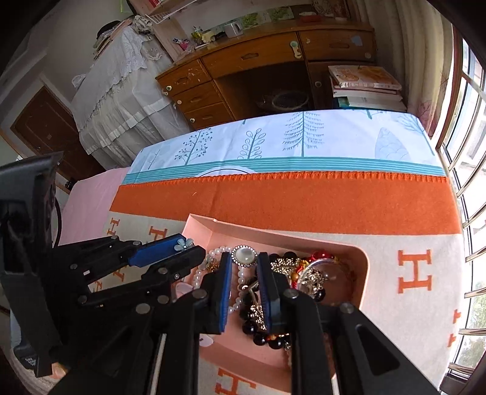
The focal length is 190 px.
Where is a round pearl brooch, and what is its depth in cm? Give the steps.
Pixel: (244, 256)
Opposite edges: (237, 264), (250, 246)
Apparent size = √((250 - 237)² + (264 - 246)²) = 22 px
Physical size ≈ 1.6 cm
Distance from the camera = focal length · physical size / apparent size = 190 · 1.6 / 22 = 13.8 cm
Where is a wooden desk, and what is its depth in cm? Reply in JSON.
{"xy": [258, 61], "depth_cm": 66.6}
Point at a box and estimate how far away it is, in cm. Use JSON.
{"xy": [361, 258], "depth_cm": 11.9}
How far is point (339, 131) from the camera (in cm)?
22.8
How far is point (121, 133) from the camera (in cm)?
116.8
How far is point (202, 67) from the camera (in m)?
0.741
